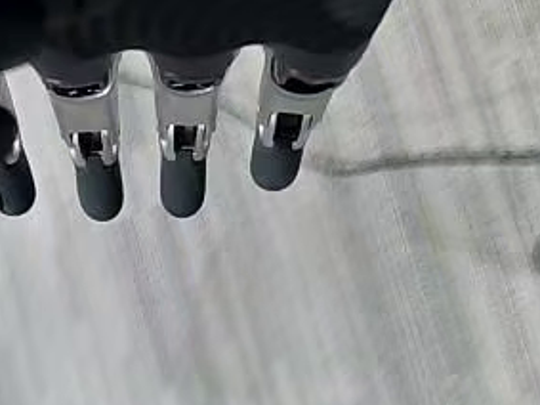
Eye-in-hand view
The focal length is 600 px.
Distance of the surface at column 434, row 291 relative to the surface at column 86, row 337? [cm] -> 49.3 cm
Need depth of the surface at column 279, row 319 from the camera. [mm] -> 705 mm
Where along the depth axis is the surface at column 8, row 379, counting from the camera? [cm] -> 94.3 cm
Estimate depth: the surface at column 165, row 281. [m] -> 0.775 m
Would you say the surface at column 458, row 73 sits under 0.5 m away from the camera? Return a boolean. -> false
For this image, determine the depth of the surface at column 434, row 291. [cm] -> 62.7 cm
